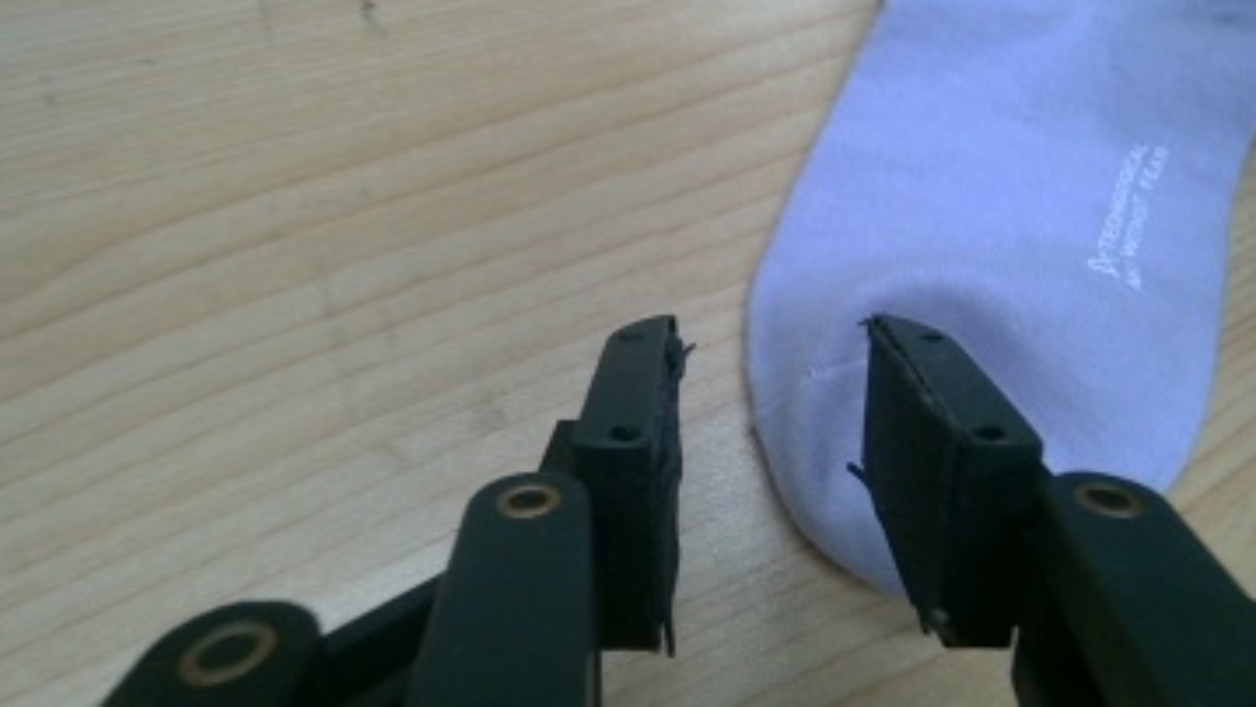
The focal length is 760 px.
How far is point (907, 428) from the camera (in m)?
0.084
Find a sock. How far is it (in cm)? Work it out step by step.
Position in the image: (1009, 208)
Opposite edges: (795, 186), (1220, 305)
Size in pixels = sqrt((1220 - 795)**2 + (305 - 186)**2) = 441 px
Real size ~ 8.4 cm
Distance = focal length * real size / size in pixels = 760 * 8.4 / 441 = 14.5 cm
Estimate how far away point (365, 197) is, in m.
0.146
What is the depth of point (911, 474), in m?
0.083
